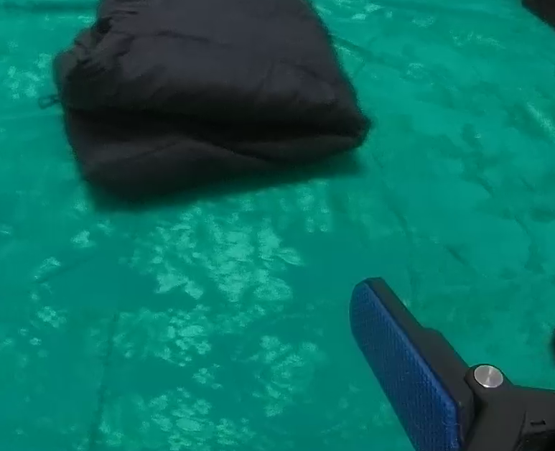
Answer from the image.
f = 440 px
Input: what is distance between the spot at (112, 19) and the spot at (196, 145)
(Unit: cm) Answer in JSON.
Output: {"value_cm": 19.3}
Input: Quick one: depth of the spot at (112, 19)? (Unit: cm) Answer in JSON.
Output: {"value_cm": 44.8}
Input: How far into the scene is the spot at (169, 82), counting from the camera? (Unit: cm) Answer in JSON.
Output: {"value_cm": 39.4}
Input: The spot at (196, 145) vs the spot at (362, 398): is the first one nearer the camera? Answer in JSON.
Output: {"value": false}
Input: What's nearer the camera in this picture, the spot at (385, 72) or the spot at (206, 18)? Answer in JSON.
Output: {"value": "spot at (206, 18)"}
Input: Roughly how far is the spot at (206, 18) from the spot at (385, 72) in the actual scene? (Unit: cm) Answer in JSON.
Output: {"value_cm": 30.0}
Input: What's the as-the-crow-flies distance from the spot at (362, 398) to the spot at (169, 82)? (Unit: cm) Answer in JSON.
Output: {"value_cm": 33.2}
